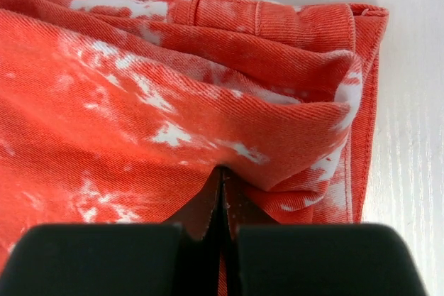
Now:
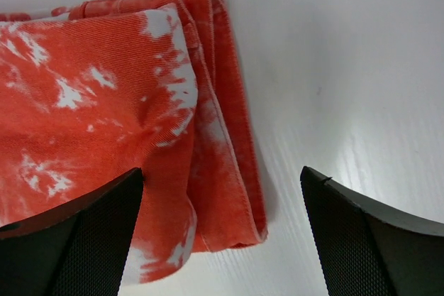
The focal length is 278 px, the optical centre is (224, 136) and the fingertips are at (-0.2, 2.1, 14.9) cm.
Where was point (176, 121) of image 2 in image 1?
[311, 195]
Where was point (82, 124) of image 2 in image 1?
[176, 159]
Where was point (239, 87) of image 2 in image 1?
[369, 143]
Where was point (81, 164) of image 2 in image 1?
[158, 199]
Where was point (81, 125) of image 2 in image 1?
[173, 159]
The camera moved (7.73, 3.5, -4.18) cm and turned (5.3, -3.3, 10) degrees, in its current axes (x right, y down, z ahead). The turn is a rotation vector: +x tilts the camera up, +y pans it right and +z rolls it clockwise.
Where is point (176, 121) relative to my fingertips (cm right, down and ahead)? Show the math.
Same point in image 1: (311, 195)
Lens distortion: small
Corrected for the turn = (311, 195) rotated by (-5.3, 3.3, -10) degrees = (343, 206)
Disparity in x = 343 - 176 = 167 px
Pixels from centre = 343 - 224 = 119 px
Depth = (focal length * move right - pixels from centre * move ahead) / disparity = (278 * 7.73 - 119 * (-4.18)) / 167 = (2148.94 - (-497.42)) / 167 = 2646.36 / 167 = 15.8 cm
Right of the camera = (x - centre x) * depth / focal length = (176 - 224) * 15.8 / 278 = -2.7 cm
Down from the camera = (y - centre y) * depth / focal length = (121 - 136) * 15.8 / 278 = -0.9 cm
Offset = (right, down, depth) - fingertips = (-2.7, -0.9, 15.8) - (-0.2, 2.1, 14.9) = (-2.5, -3.0, 0.9) cm
Between the fingers? no
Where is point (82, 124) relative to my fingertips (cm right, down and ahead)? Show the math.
Same point in image 1: (176, 159)
Lens distortion: small
Corrected for the turn = (176, 159) rotated by (-5.3, 3.3, -10) degrees = (199, 191)
Disparity in x = 199 - 82 = 117 px
Pixels from centre = 199 - 224 = -25 px
Depth = (focal length * move right - pixels from centre * move ahead) / disparity = (278 * 7.73 - (-25) * (-4.18)) / 117 = (2148.94 - 104.5) / 117 = 2044.44 / 117 = 17.5 cm
Right of the camera = (x - centre x) * depth / focal length = (82 - 224) * 17.5 / 278 = -8.9 cm
Down from the camera = (y - centre y) * depth / focal length = (124 - 136) * 17.5 / 278 = -0.8 cm
Offset = (right, down, depth) - fingertips = (-8.9, -0.8, 17.5) - (-0.2, 2.1, 14.9) = (-8.7, -2.9, 2.6) cm
Between the fingers? no
